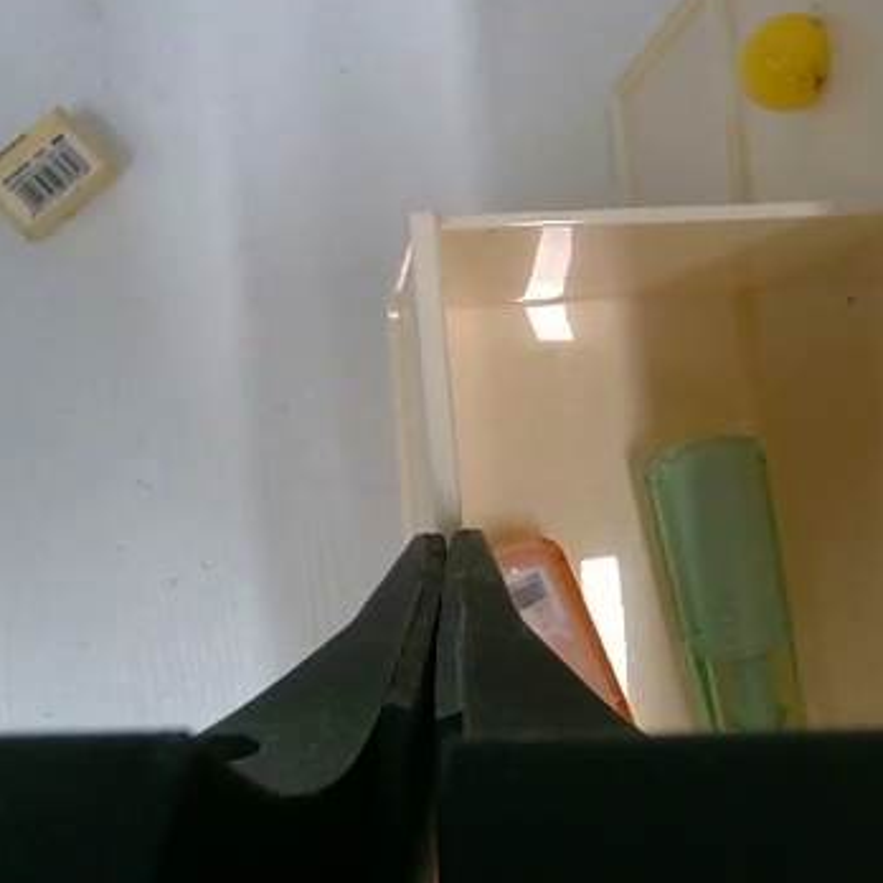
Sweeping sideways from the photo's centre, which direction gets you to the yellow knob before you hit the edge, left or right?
Right
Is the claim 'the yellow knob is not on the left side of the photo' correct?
Yes
